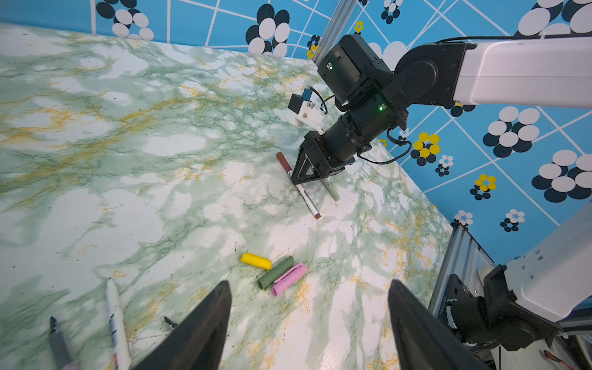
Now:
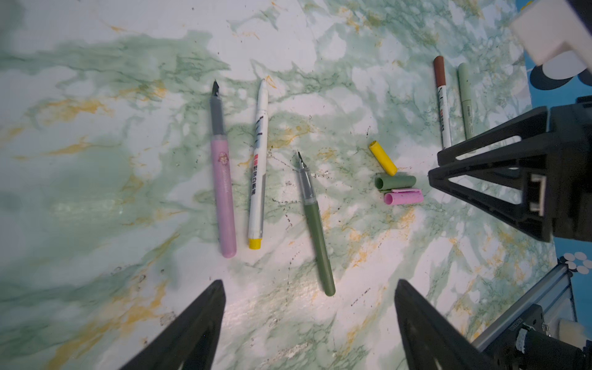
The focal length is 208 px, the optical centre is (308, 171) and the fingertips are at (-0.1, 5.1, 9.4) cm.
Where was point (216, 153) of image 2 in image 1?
out of view
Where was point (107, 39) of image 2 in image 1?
out of view
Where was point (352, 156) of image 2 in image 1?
[227, 278]
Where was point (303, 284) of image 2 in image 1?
out of view
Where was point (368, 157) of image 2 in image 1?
[243, 268]
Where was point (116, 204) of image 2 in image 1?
out of view
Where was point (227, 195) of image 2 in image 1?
out of view
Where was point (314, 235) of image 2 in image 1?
out of view
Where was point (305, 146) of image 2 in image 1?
[174, 304]
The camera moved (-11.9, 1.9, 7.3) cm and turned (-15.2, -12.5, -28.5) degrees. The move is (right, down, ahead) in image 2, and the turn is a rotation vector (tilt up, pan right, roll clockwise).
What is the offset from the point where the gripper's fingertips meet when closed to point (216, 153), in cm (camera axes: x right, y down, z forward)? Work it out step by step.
In image 1: out of view, so can't triangulate
Depth: about 14.9 cm
Right of the camera = (x - centre x) * depth / focal length = (216 - 308) * 14.9 / 208 = -6.6 cm
Down from the camera = (y - centre y) * depth / focal length = (153 - 171) * 14.9 / 208 = -1.3 cm
From the fingertips = (right, down, depth) - fingertips = (-6.6, -1.3, 14.9) - (-0.1, 5.1, 9.4) = (-6.5, -6.4, 5.5) cm
Between the fingers? no
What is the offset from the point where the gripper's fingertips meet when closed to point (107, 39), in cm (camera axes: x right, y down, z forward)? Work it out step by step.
In image 1: out of view, so can't triangulate
Depth: about 13.4 cm
Right of the camera: about -13.1 cm
Down from the camera: about -8.0 cm
From the fingertips = (right, down, depth) - fingertips = (-13.1, -8.0, 13.4) - (-0.1, 5.1, 9.4) = (-13.0, -13.1, 4.0) cm
Between the fingers? no
